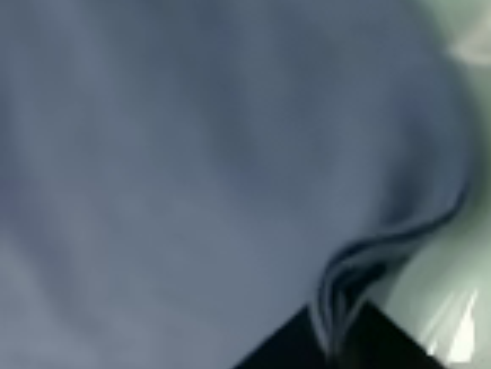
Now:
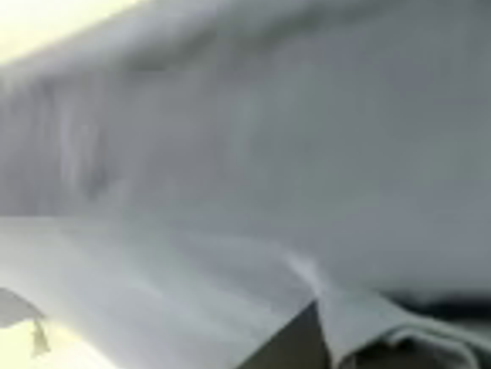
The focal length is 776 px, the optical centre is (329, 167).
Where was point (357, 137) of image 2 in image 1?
out of view
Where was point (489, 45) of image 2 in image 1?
out of view
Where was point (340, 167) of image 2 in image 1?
out of view
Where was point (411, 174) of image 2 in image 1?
out of view
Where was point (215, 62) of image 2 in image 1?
out of view
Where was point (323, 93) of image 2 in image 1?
out of view
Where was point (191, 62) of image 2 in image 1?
out of view
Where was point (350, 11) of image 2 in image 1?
out of view
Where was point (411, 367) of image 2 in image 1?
on the gripper
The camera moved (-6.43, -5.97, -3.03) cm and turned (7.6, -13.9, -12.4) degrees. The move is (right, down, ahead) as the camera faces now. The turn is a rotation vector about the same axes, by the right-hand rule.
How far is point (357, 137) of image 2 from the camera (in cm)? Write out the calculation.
Same point in image 1: out of view, so can't triangulate
Depth ≈ 27.4 cm
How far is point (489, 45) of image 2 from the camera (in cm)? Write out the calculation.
Same point in image 1: out of view, so can't triangulate
Depth ≈ 23.1 cm
